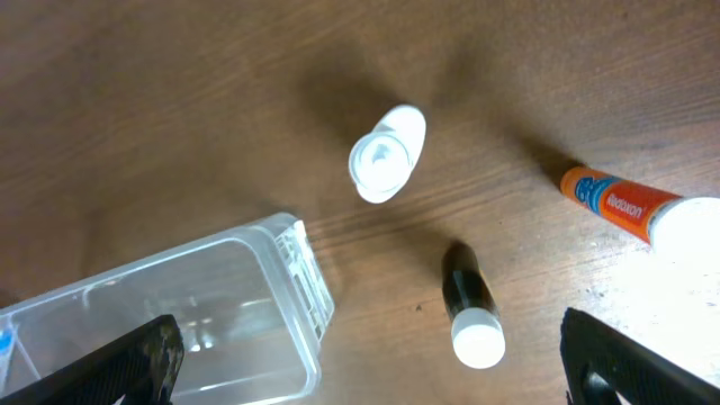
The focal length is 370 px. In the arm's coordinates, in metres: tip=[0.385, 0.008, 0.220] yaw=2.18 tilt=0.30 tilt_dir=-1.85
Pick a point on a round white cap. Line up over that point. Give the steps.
Round white cap: at (686, 225)
Spot straight below the gripper: (409, 191)
Error right in the image ≈ 0.127 m
Error up in the image ≈ 0.013 m, after correcting for the viewing angle (in raw pixels, the point is below the landing spot)
Image right, in the arm's axes = (cos(yaw), sin(yaw)) = (cos(2.18), sin(2.18)) = (-0.572, 0.820)
Image up, in the arm's axes = (-sin(yaw), cos(yaw)) = (-0.820, -0.572)
Move = error right × image right + error up × image up = 0.127 × (-0.572, 0.820) + 0.013 × (-0.820, -0.572) = (-0.083, 0.097) m
New position = tip + move = (0.385, 0.008) + (-0.083, 0.097) = (0.302, 0.105) m
Length of the move = √((-0.083)² + 0.097²) = 0.128 m
Lined up to begin with (within 0.02 m)? 0.128 ≥ 0.02, so no
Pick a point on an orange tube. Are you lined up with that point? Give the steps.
Orange tube: at (626, 201)
Spot straight below the gripper: (409, 191)
Error right in the image ≈ 0.122 m
Error up in the image ≈ 0.015 m, after correcting for the viewing angle (in raw pixels, the point is below the landing spot)
Image right, in the arm's axes = (cos(yaw), sin(yaw)) = (cos(2.18), sin(2.18)) = (-0.572, 0.820)
Image up, in the arm's axes = (-sin(yaw), cos(yaw)) = (-0.820, -0.572)
Move = error right × image right + error up × image up = 0.122 × (-0.572, 0.820) + 0.015 × (-0.820, -0.572) = (-0.082, 0.091) m
New position = tip + move = (0.385, 0.008) + (-0.082, 0.091) = (0.303, 0.099) m
Length of the move = √((-0.082)² + 0.091²) = 0.122 m
Lined up (within 0.02 m)? 0.122 ≥ 0.02, so no
